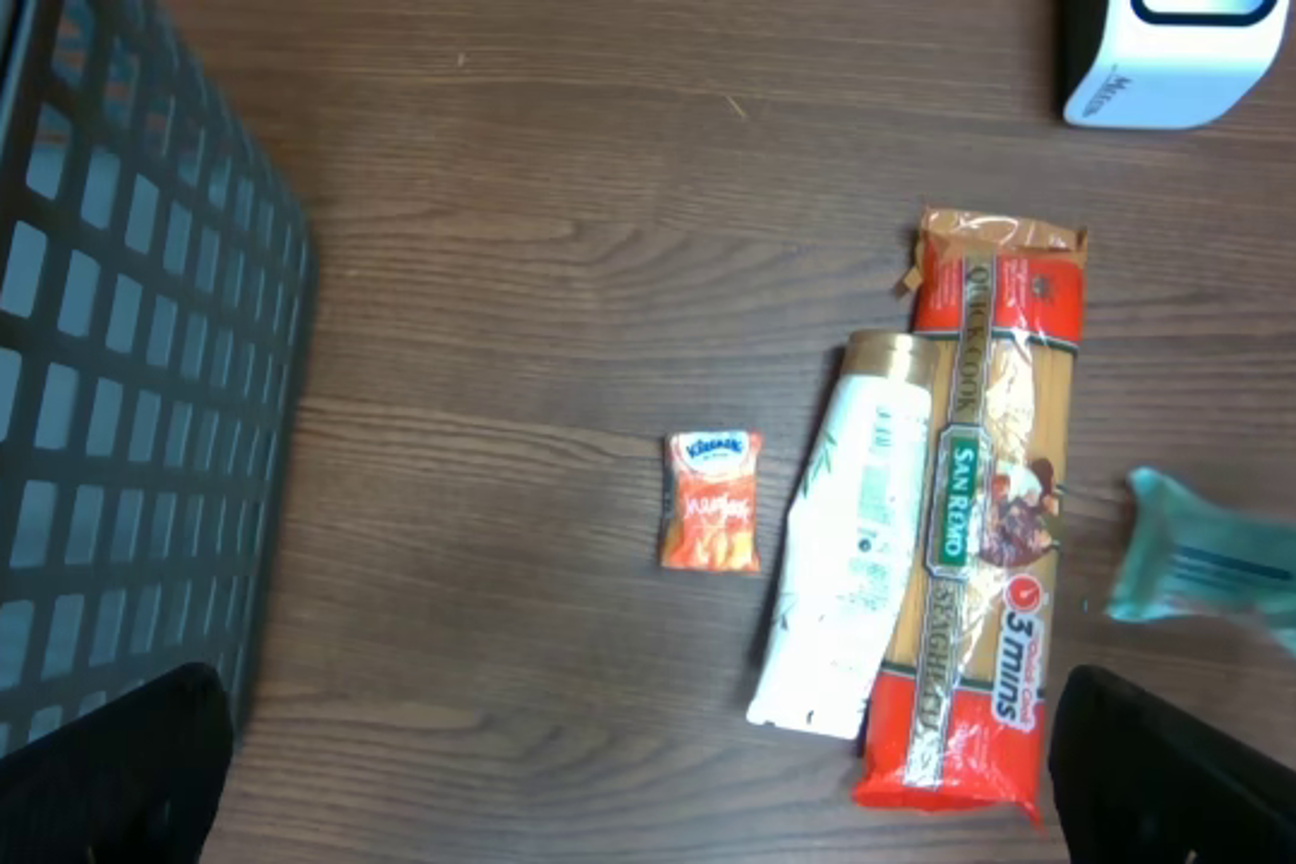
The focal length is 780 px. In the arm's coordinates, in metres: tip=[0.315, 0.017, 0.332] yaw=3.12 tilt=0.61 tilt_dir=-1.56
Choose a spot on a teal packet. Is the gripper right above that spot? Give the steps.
Teal packet: pixel (1206, 565)
Spot straight below the gripper: (639, 590)
Offset right in the picture ~ 0.289 m
Offset up in the picture ~ 0.017 m
Picture right, in the arm's axes = (cos(yaw), sin(yaw)) = (cos(3.12), sin(3.12)) = (-1.000, 0.022)
Picture up, in the arm's axes = (-sin(yaw), cos(yaw)) = (-0.022, -1.000)
Move = offset right * picture right + offset up * picture up = 0.289 * (-1.000, 0.022) + 0.017 * (-0.022, -1.000) = (-0.289, -0.011) m
New position = tip + move = (0.315, 0.017) + (-0.289, -0.011) = (0.026, 0.006) m
Distance to move = sqrt((-0.289)**2 + (-0.011)**2) = 0.289 m
Lined up (within 0.02 m)? 0.289 >= 0.02, so no
